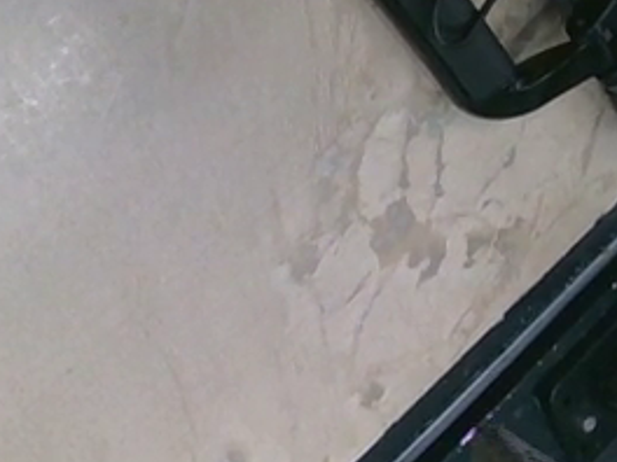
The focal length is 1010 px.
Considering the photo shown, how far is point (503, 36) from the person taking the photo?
403mm

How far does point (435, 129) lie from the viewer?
418mm

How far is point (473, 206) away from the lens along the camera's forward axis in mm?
445

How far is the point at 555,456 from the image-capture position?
0.532 meters

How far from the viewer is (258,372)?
1.301 ft

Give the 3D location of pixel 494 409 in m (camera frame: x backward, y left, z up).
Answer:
(-0.495, -0.091, -0.088)

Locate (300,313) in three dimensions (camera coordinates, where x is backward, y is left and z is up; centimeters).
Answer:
(-40.2, 0.4, -3.4)

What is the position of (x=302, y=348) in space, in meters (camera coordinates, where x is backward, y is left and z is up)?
(-0.407, 0.003, -0.048)

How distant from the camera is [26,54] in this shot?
30.2 centimetres

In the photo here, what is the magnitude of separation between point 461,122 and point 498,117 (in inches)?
0.66

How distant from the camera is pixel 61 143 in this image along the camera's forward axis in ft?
1.040

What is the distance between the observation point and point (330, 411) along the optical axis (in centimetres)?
42.9

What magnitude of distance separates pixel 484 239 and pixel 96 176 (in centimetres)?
19.7

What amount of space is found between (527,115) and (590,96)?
0.043 meters

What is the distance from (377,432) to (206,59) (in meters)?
0.196

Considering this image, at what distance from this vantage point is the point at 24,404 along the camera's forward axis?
1.101 ft
